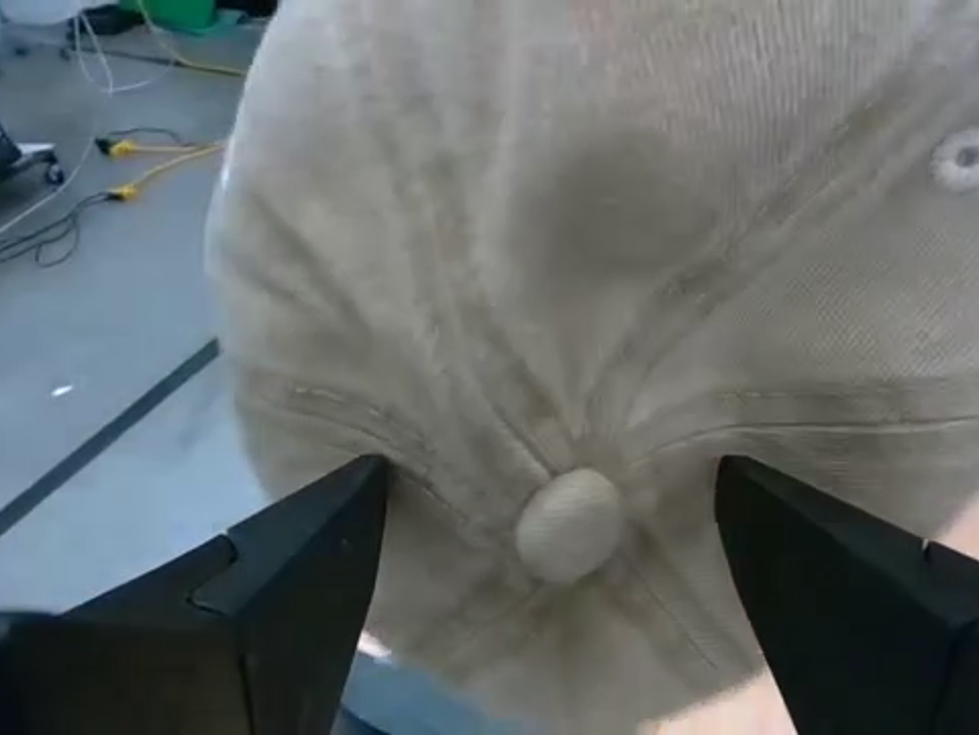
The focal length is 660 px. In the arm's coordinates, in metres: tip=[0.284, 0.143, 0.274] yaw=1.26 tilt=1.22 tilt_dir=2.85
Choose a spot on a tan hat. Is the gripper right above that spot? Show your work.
Tan hat: pixel (633, 237)
Spot straight below the gripper: (556, 492)
Gap right in the picture ≈ 0.013 m
Gap up in the picture ≈ 0.017 m
Picture right, in the arm's axes = (cos(yaw), sin(yaw)) = (cos(1.26), sin(1.26)) = (0.306, 0.952)
Picture up, in the arm's axes = (-sin(yaw), cos(yaw)) = (-0.952, 0.306)
Move = gap right × picture right + gap up × picture up = 0.013 × (0.306, 0.952) + 0.017 × (-0.952, 0.306) = (-0.012, 0.018) m
Target = tip + move = (0.284, 0.143) + (-0.012, 0.018) = (0.272, 0.161) m
Distance to move = √((-0.012)² + 0.018²) = 0.022 m
Lined up (within 0.02 m)? 0.022 ≥ 0.02, so no
